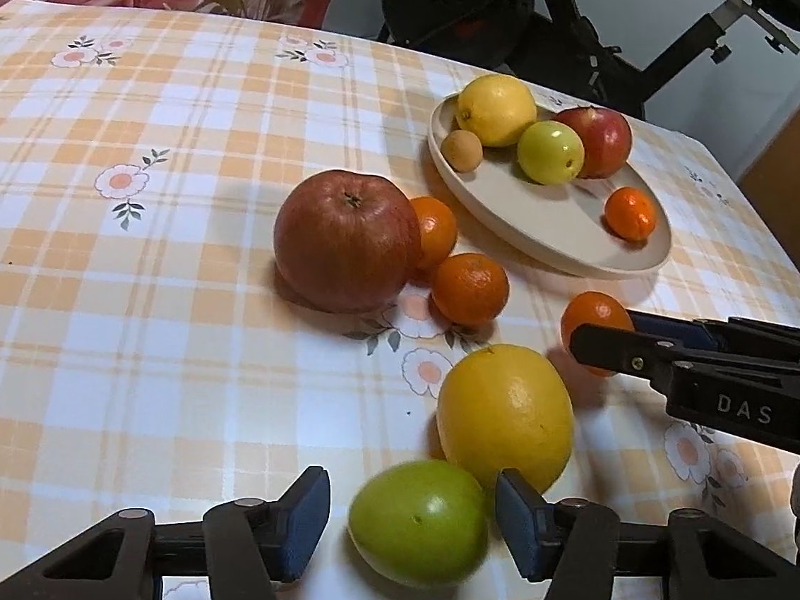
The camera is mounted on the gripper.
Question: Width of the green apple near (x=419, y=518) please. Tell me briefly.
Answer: My estimate is 4 cm.

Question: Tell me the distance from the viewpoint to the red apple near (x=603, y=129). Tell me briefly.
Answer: It's about 35 cm away.

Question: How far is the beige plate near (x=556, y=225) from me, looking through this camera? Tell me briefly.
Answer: Roughly 34 cm.

